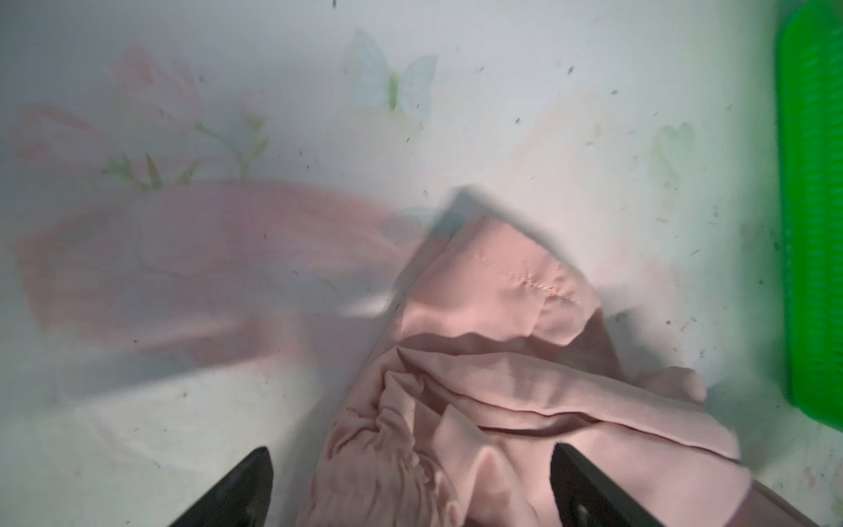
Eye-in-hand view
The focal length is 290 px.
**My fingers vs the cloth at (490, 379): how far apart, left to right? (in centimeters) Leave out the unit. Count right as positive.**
+3.7

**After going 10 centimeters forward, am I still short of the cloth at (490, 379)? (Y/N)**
N

